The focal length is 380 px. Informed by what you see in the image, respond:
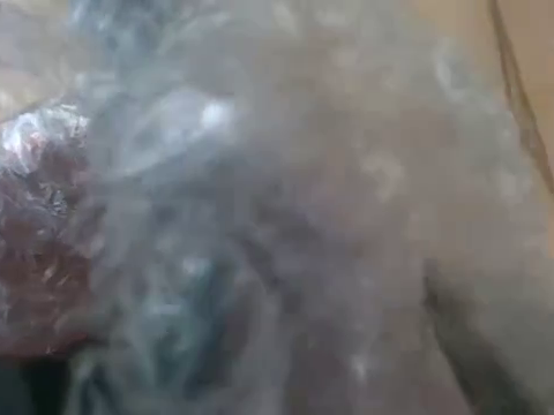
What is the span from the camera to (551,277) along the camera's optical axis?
14.4 cm

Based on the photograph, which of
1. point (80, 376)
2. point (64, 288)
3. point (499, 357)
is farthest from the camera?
point (64, 288)

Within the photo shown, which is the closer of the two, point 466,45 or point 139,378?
point 139,378

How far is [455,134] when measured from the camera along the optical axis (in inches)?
5.52

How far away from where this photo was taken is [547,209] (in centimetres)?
14.4

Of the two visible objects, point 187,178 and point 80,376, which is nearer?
point 80,376

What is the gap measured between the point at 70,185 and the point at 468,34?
153mm

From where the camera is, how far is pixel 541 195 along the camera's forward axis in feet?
0.470

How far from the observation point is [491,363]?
0.243 ft

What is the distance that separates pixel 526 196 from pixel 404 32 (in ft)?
0.262

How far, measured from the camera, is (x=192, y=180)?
0.122m

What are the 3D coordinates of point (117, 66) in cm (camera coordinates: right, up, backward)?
(-5.4, 4.8, -12.8)

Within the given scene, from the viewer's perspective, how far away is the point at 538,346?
63 millimetres

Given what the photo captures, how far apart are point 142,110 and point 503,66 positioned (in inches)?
5.34

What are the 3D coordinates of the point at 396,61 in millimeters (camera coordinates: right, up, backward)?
(45, 55, -140)

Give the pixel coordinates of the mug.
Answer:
[0,231]

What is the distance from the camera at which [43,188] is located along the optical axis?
0.393 feet
